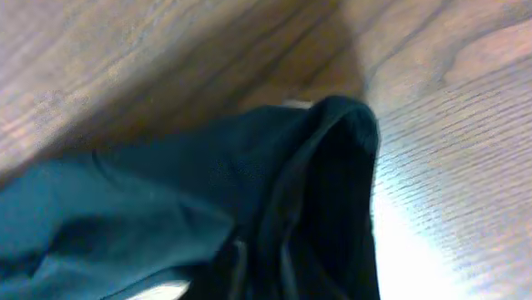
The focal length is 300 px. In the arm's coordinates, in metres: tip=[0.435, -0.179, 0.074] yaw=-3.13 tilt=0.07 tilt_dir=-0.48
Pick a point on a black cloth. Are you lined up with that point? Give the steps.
Black cloth: at (225, 206)
Spot straight below the gripper: (273, 148)
Error right in the image: about -0.029 m
Error up in the image: about -0.041 m
Image right, in the arm's axes = (cos(yaw), sin(yaw)) = (cos(-3.13), sin(-3.13)) = (-1.000, -0.012)
Image up, in the arm's axes = (-sin(yaw), cos(yaw)) = (0.012, -1.000)
Move = error right * image right + error up * image up = -0.029 * (-1.000, -0.012) + (-0.041) * (0.012, -1.000) = (0.029, 0.041) m
Goal = tip + move = (0.435, -0.179) + (0.029, 0.041) = (0.464, -0.138) m
Distance to move = sqrt(0.029^2 + 0.041^2) = 0.050 m
Lined up (within 0.02 m)? 0.050 >= 0.02, so no
